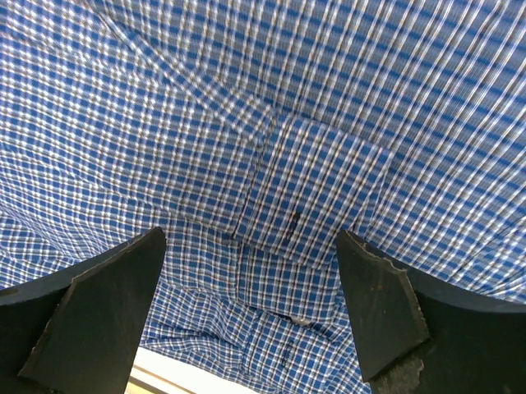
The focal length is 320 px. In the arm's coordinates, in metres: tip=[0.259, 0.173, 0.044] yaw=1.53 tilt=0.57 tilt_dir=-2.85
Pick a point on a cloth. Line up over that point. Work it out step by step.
Cloth: pixel (255, 129)
Where the gripper would land: (255, 227)
Error right in the image ≈ 0.001 m
Error up in the image ≈ 0.049 m
Image right, in the arm's axes = (cos(yaw), sin(yaw)) = (cos(1.53), sin(1.53)) = (0.041, 0.999)
Image up, in the arm's axes = (-sin(yaw), cos(yaw)) = (-0.999, 0.041)
Move = error right × image right + error up × image up = 0.001 × (0.041, 0.999) + 0.049 × (-0.999, 0.041) = (-0.049, 0.003) m
New position = tip + move = (0.259, 0.173) + (-0.049, 0.003) = (0.210, 0.176) m
Length of the move = √((-0.049)² + 0.003²) = 0.049 m
Lined up before moving (within 0.02 m)? 0.049 ≥ 0.02, so no
